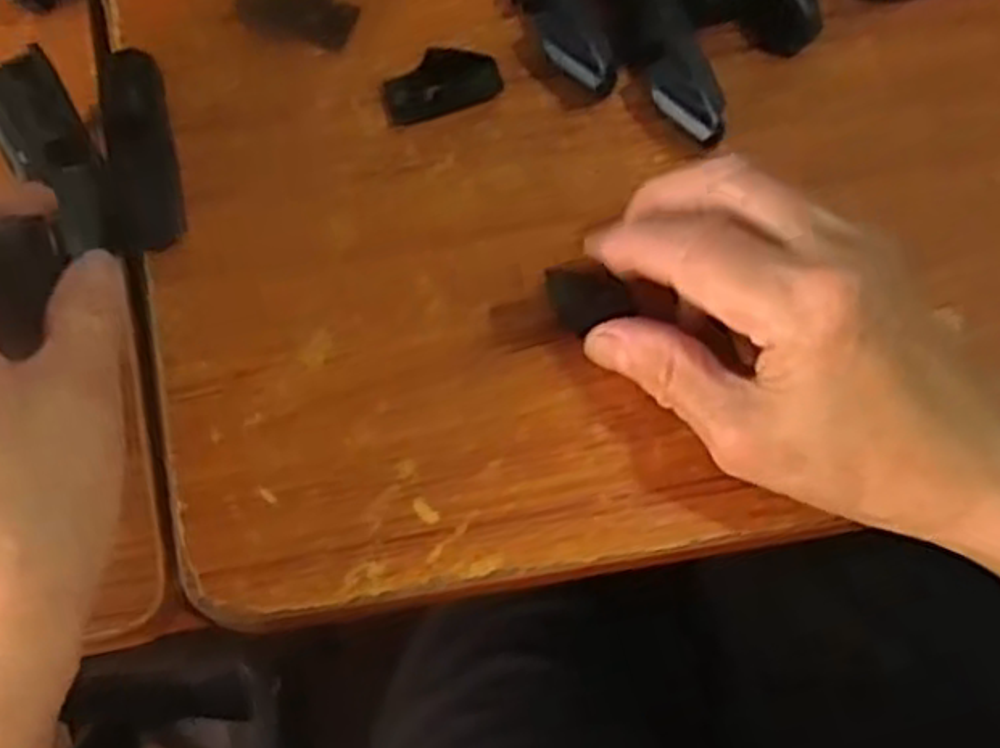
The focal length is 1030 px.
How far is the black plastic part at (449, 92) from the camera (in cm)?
36.7
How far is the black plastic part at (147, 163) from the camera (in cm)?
36.0
